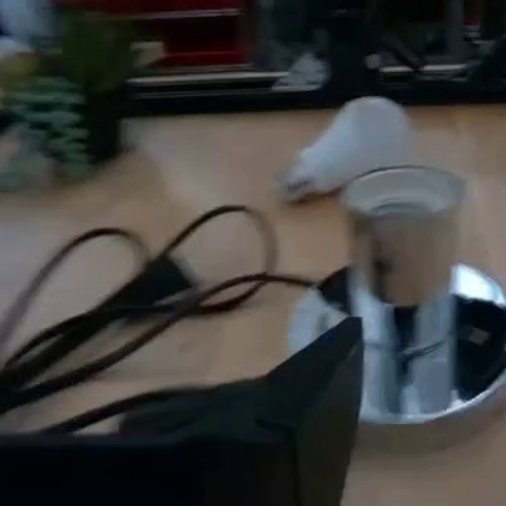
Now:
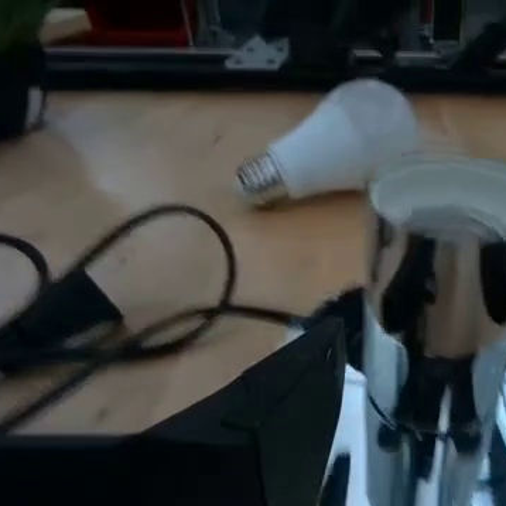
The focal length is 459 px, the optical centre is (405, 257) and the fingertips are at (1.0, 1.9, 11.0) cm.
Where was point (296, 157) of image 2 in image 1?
[319, 163]
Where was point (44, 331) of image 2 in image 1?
[145, 294]
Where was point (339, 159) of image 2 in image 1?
[353, 162]
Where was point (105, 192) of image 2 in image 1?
[181, 197]
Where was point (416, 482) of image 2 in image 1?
[400, 390]
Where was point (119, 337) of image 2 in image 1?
[194, 297]
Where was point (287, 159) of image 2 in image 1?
[312, 164]
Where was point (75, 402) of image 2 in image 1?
[165, 340]
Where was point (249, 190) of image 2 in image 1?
[286, 189]
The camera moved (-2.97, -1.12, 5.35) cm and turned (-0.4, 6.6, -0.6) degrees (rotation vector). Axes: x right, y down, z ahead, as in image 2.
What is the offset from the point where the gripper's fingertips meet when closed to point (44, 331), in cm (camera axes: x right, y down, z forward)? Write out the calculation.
In image 1: (145, 294)
Lens distortion: small
Without the rotation = (145, 294) rotated by (0.4, -6.6, 0.6) degrees = (70, 290)
Disparity in y = 290 - 331 = -41 px
Pixels from centre = 290 - 257 = 33 px
Depth = (focal length * move down - pixels from centre * move ahead) / disparity = (459 * (-1.12) - 33 * 5.35) / (-41) = (-514.08 - 176.55) / (-41) = -690.63 / (-41) = 16.8 cm
Right of the camera ~ -13.4 cm
Down from the camera ~ 2.8 cm
Offset = (right, down, depth) - fingertips = (-13.4, 2.8, 16.8) - (1.0, 1.9, 11.0) = (-14.4, 0.9, 5.8) cm
If I closed now, would that point be between the fingertips? no
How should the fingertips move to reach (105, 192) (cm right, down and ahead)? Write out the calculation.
In image 1: (181, 197)
Lens distortion: small
Without the rotation = (181, 197) rotated by (0.4, -6.6, 0.6) degrees = (112, 187)
Disparity in x = 112 - 105 = 7 px, too small to triangulate
Depth ~ 26.4 cm
Right of the camera ~ -17.5 cm
Down from the camera ~ -3.7 cm
Offset = (right, down, depth) - fingertips = (-17.5, -3.7, 26.4) - (1.0, 1.9, 11.0) = (-18.5, -5.6, 15.4) cm
If I closed now, would that point be between the fingertips? no
